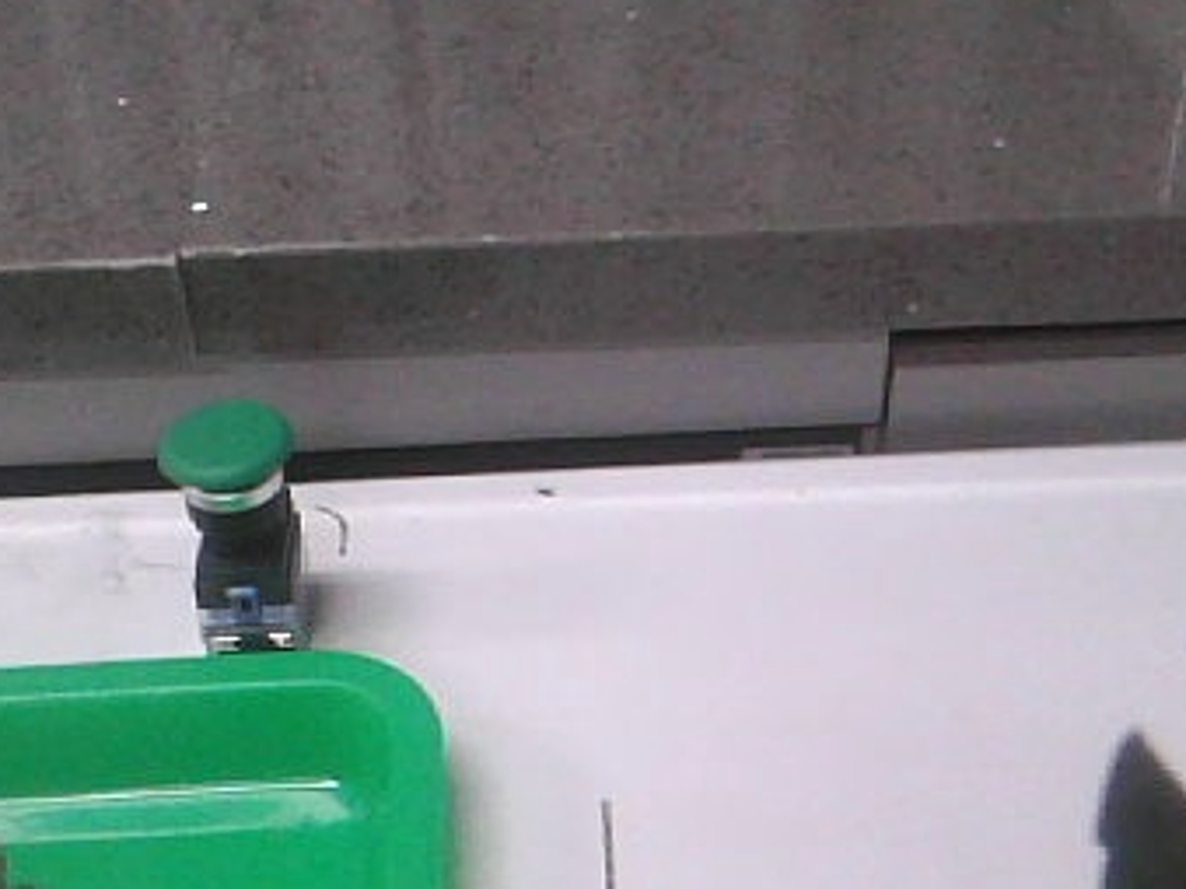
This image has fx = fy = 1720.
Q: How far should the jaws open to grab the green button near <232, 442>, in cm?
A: Around 3.7 centimetres, I'd say.
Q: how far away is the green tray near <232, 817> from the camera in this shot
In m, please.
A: Estimated at 0.475 metres.
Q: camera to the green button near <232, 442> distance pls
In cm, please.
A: Depth: 48.8 centimetres.
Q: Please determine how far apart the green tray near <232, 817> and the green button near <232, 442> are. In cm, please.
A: Approximately 10.4 centimetres.
